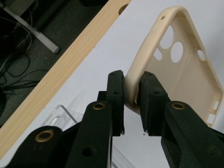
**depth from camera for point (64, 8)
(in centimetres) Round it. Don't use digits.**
one hundred fifty-six centimetres

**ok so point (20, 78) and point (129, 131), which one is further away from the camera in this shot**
point (20, 78)

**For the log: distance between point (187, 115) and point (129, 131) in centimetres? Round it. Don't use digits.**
twenty-four centimetres

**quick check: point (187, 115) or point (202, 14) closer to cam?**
point (187, 115)

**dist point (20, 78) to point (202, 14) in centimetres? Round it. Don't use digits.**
one hundred fifty centimetres

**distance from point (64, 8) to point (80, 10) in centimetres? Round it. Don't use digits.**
twenty-one centimetres

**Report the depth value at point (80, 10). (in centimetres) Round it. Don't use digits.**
one hundred forty-seven centimetres

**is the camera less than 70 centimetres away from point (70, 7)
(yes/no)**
no

